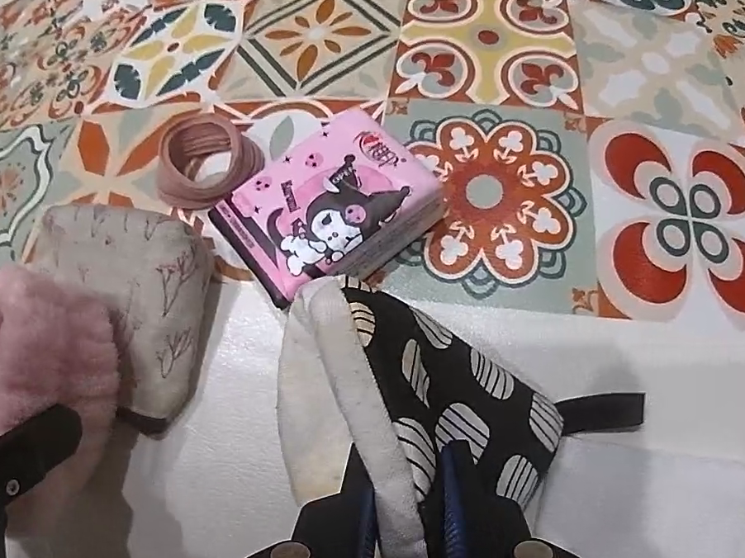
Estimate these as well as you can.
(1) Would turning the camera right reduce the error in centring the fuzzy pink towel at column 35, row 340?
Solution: No.
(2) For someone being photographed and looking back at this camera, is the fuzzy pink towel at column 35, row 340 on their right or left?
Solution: Right.
